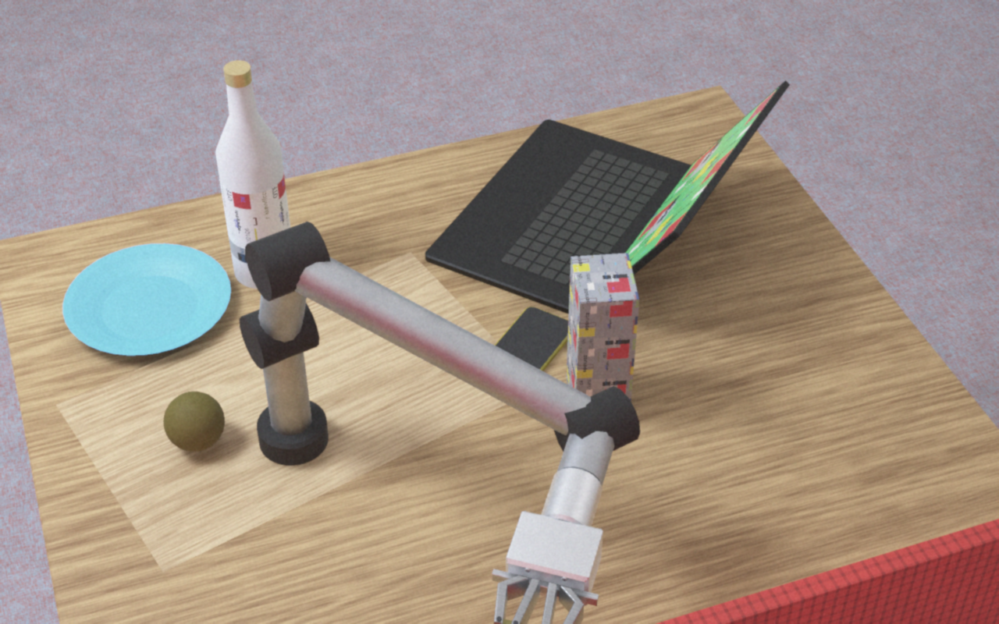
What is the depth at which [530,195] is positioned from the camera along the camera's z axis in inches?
80.20

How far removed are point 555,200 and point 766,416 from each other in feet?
1.439

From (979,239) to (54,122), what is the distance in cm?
211.5

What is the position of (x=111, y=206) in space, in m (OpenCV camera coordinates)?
(-0.853, -0.232, 3.410)

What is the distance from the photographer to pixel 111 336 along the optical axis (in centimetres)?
184.8

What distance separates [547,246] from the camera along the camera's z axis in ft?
6.429

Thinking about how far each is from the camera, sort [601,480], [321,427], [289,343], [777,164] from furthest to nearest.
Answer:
[777,164] → [321,427] → [289,343] → [601,480]

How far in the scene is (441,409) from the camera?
69.67 inches

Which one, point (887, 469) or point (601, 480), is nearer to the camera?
point (601, 480)

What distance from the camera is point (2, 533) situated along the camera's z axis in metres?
2.740

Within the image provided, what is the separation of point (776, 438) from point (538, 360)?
289 mm

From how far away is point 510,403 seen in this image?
1501mm

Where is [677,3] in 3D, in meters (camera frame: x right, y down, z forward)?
(0.460, -0.799, 4.017)

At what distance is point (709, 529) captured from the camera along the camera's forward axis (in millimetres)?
1642

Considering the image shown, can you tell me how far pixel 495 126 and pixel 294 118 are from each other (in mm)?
473

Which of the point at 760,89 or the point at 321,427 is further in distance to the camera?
the point at 760,89

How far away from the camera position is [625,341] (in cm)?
167.0
